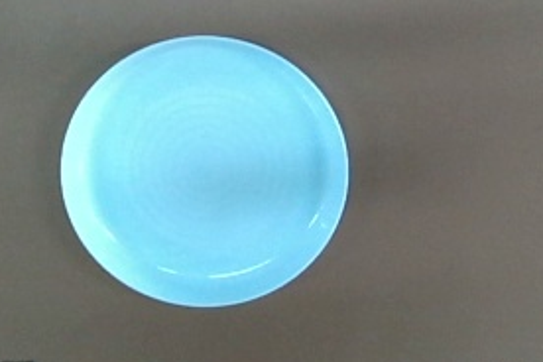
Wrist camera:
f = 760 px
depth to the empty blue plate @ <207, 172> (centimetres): 50.9
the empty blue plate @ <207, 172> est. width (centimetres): 18.5
